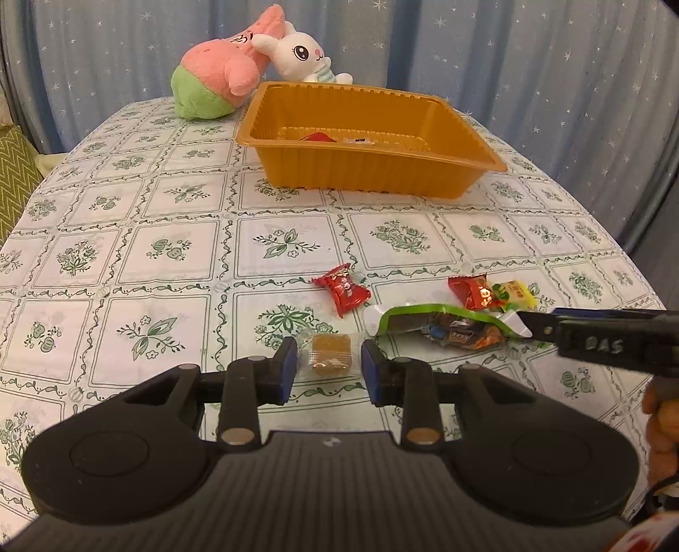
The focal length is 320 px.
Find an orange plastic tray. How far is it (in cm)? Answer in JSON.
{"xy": [423, 125], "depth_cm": 42.1}
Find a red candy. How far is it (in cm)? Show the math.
Location: (347, 294)
Endpoints: (330, 271), (356, 307)
Apparent size = √((356 - 330)² + (307 - 271)²) = 44 px
True size ≈ 3.1 cm
Depth = focal length × true size / apparent size = 320 × 3.1 / 44 = 22.5 cm
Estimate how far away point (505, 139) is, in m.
0.784
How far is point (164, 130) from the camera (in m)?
0.413
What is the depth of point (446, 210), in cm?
31.5
